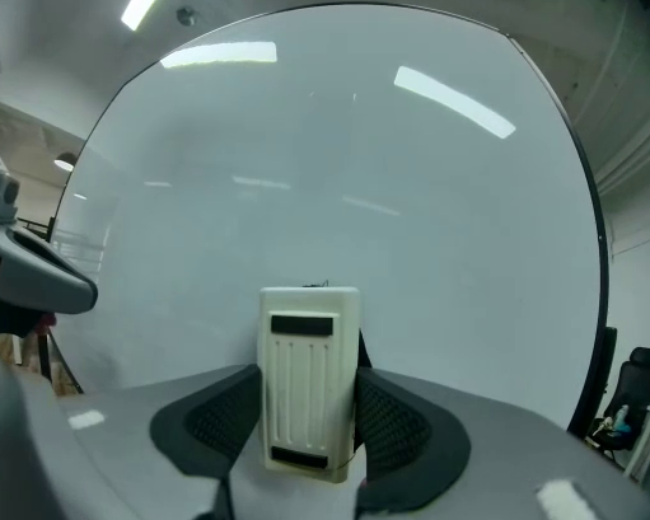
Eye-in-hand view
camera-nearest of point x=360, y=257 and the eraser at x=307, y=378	eraser at x=307, y=378
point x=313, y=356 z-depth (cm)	8
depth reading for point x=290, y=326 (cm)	9
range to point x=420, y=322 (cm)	13
